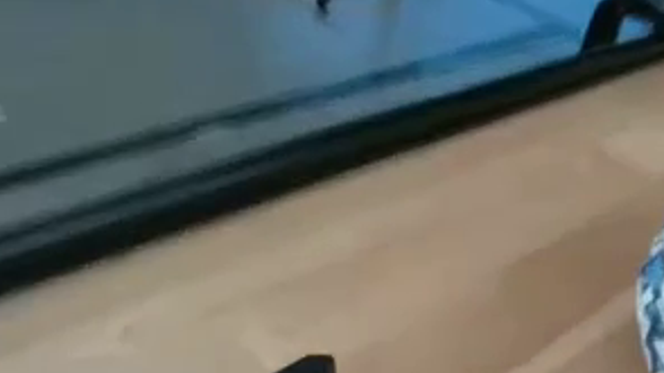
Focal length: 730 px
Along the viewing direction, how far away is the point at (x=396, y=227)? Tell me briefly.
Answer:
Measured from the camera, the point at (x=396, y=227) is 383 millimetres away.
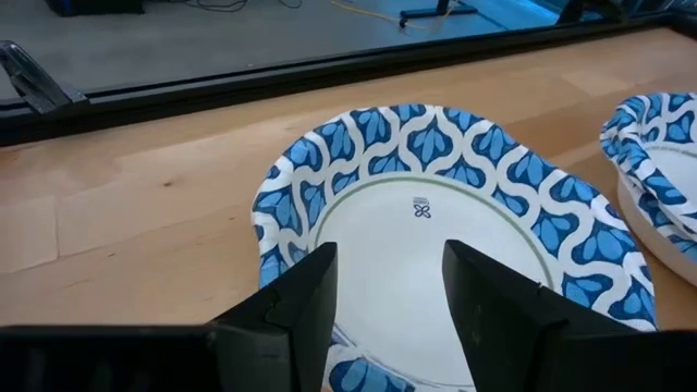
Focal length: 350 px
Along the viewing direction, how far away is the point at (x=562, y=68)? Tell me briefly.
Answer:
Measured from the camera, the point at (x=562, y=68) is 428 millimetres away.
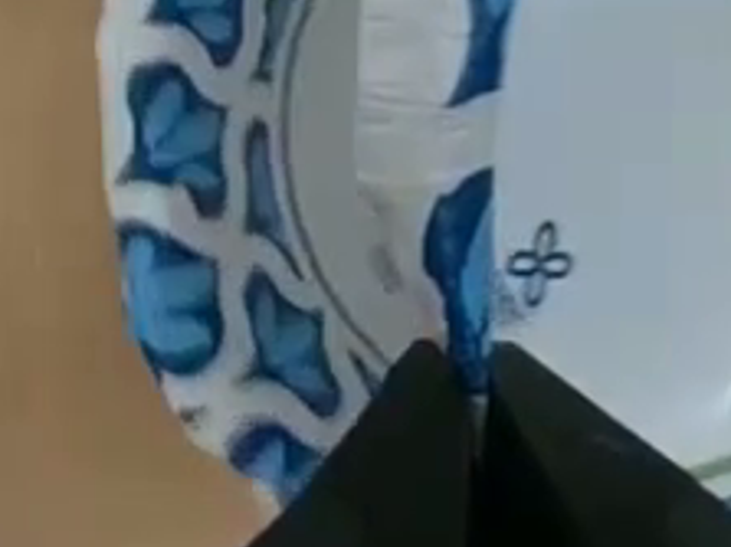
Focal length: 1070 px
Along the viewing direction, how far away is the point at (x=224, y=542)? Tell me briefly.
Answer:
Measured from the camera, the point at (x=224, y=542) is 221 millimetres away.
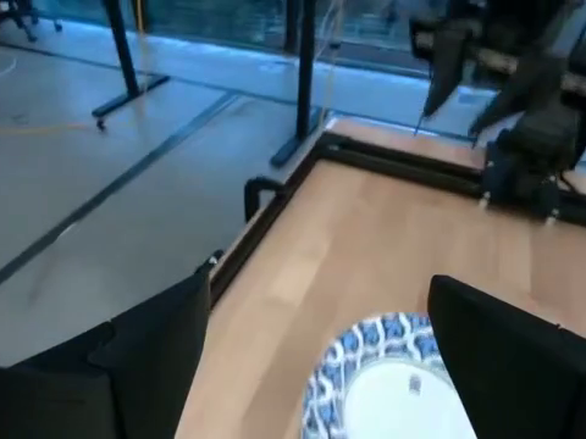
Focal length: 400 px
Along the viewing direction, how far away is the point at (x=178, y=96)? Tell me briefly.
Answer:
Measured from the camera, the point at (x=178, y=96) is 3617 millimetres away.
